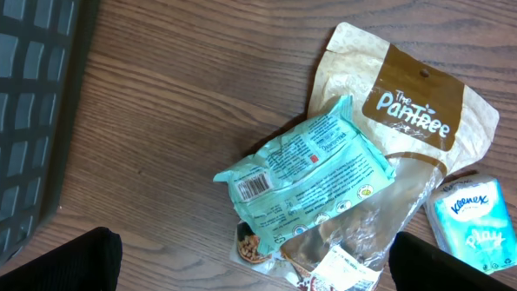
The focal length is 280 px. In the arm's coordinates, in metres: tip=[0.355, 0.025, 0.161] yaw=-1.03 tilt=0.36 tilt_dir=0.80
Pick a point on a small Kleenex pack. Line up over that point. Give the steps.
Small Kleenex pack: at (468, 216)
Where the gripper would land: (266, 168)
Offset right in the image ≈ 0.161 m
Offset up in the image ≈ -0.036 m
Image right, in the arm's axes = (cos(yaw), sin(yaw)) = (cos(-1.03), sin(-1.03)) = (0.515, -0.857)
Image up, in the arm's axes = (-sin(yaw), cos(yaw)) = (0.857, 0.515)
Move = offset right × image right + offset up × image up = 0.161 × (0.515, -0.857) + (-0.036) × (0.857, 0.515) = (0.052, -0.157) m
Goal = tip + move = (0.355, 0.025) + (0.052, -0.157) = (0.407, -0.132) m
Distance to move = √(0.052² + (-0.157)²) = 0.165 m
Lined up to begin with (within 0.02 m)? 0.165 ≥ 0.02, so no
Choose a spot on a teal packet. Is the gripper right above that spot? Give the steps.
Teal packet: at (319, 168)
Where the gripper would land: (266, 168)
Offset right in the image ≈ 0.040 m
Offset up in the image ≈ 0.003 m
Image right, in the arm's axes = (cos(yaw), sin(yaw)) = (cos(-1.03), sin(-1.03)) = (0.515, -0.857)
Image up, in the arm's axes = (-sin(yaw), cos(yaw)) = (0.857, 0.515)
Move = offset right × image right + offset up × image up = 0.040 × (0.515, -0.857) + 0.003 × (0.857, 0.515) = (0.023, -0.033) m
Goal = tip + move = (0.355, 0.025) + (0.023, -0.033) = (0.378, -0.008) m
Distance to move = √(0.023² + (-0.033)²) = 0.040 m
Lined up (within 0.02 m)? 0.040 ≥ 0.02, so no
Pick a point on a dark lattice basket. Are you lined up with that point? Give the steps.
Dark lattice basket: at (31, 34)
Where the gripper would land: (266, 168)
Offset right in the image ≈ -0.154 m
Offset up in the image ≈ 0.096 m
Image right, in the arm's axes = (cos(yaw), sin(yaw)) = (cos(-1.03), sin(-1.03)) = (0.515, -0.857)
Image up, in the arm's axes = (-sin(yaw), cos(yaw)) = (0.857, 0.515)
Move = offset right × image right + offset up × image up = -0.154 × (0.515, -0.857) + 0.096 × (0.857, 0.515) = (0.003, 0.181) m
Goal = tip + move = (0.355, 0.025) + (0.003, 0.181) = (0.358, 0.206) m
Distance to move = √(0.003² + 0.181²) = 0.181 m
Lined up (within 0.02 m)? 0.181 ≥ 0.02, so no
